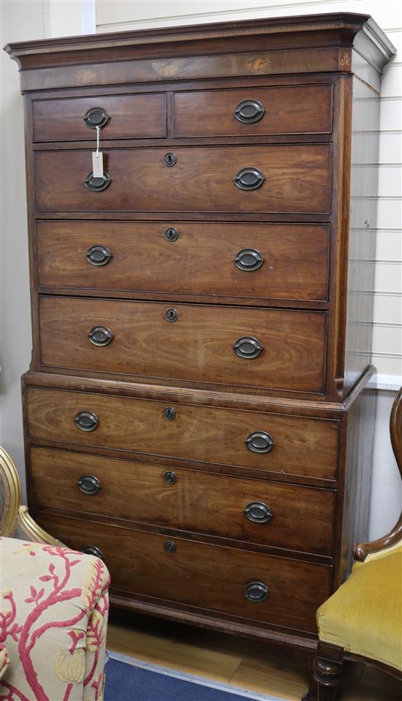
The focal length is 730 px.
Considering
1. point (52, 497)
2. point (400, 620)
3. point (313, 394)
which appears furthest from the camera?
point (52, 497)

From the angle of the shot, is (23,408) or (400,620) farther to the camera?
(23,408)

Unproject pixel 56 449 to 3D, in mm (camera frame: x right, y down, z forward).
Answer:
(-480, 330, 2414)

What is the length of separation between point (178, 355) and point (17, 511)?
0.72 meters

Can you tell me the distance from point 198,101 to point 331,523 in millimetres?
1253

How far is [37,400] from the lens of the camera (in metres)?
2.41

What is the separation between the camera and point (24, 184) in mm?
2748

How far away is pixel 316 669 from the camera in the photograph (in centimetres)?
189

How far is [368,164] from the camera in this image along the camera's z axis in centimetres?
222

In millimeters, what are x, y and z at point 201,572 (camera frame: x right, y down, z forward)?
(1, 695, 2271)

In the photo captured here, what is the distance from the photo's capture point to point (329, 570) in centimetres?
210

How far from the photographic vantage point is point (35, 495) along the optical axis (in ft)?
8.11

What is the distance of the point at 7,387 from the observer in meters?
2.90

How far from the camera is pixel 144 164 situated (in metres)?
2.14

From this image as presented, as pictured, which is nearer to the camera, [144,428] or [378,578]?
[378,578]

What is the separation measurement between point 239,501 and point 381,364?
0.71m

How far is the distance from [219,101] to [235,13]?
0.66 m

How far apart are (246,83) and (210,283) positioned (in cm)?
56

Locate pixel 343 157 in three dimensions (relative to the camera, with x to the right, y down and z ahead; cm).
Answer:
(38, -51, 193)

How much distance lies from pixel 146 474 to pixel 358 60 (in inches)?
53.4

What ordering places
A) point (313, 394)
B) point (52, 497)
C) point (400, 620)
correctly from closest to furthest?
point (400, 620)
point (313, 394)
point (52, 497)

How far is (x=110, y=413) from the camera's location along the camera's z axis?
2.31 meters

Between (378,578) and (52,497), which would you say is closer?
(378,578)
